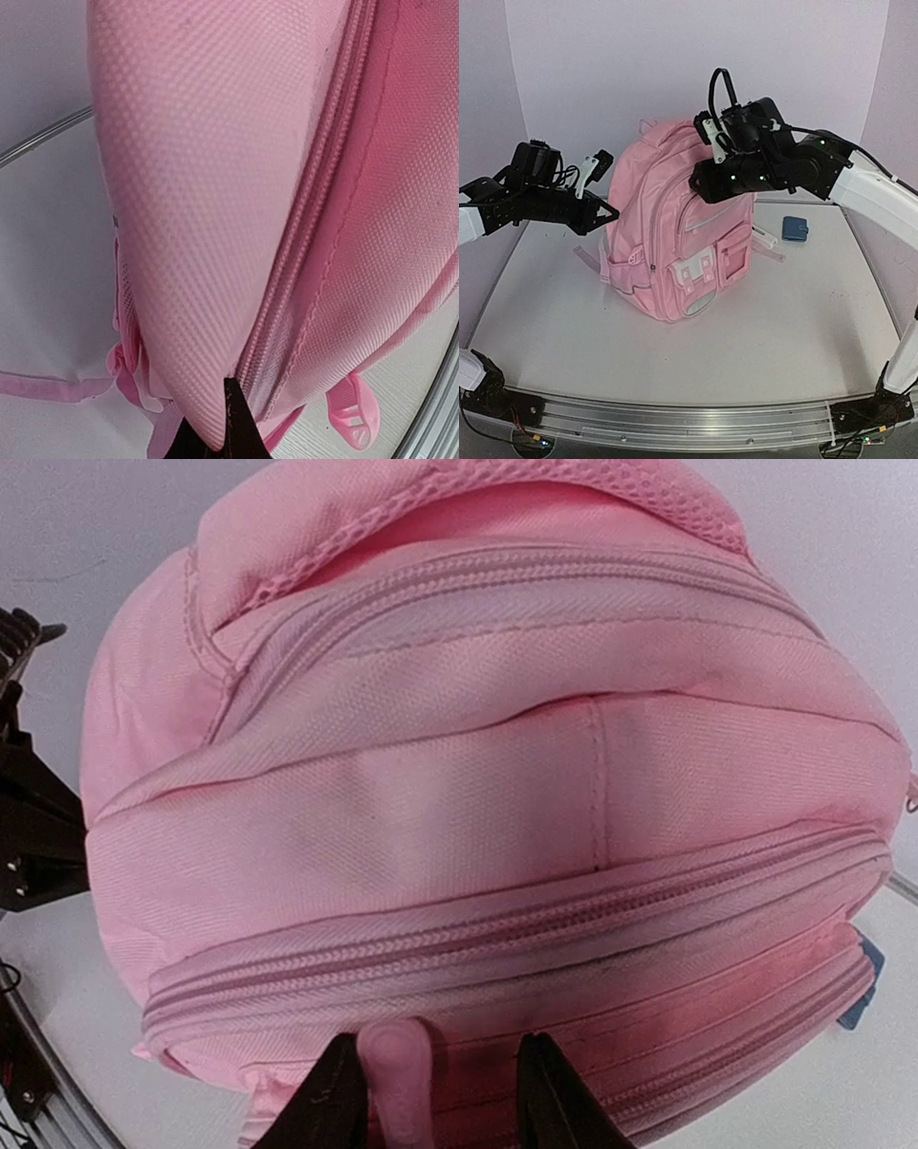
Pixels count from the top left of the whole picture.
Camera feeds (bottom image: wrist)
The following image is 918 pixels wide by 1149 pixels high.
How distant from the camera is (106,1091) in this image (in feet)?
1.207

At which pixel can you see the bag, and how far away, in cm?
(474,775), 8.5 cm

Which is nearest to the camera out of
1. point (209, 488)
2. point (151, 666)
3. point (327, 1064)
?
point (327, 1064)

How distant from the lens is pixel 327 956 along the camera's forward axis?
0.084 m

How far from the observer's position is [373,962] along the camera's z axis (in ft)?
0.274

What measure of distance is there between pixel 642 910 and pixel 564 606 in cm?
5.9

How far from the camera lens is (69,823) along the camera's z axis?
0.168 meters

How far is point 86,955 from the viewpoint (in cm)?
44.8

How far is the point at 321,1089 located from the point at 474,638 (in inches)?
3.09

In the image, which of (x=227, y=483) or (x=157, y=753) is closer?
(x=157, y=753)

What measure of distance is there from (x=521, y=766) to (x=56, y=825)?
0.191m

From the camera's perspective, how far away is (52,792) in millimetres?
164

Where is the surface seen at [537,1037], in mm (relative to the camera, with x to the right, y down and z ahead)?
(16, 42, 82)

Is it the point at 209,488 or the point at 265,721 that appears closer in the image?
the point at 265,721

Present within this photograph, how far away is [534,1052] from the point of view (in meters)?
0.080

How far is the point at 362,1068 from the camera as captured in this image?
0.077m

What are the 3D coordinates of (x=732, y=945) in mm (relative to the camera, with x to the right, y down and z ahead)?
(64, 31, 95)

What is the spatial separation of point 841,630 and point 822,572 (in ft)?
0.200
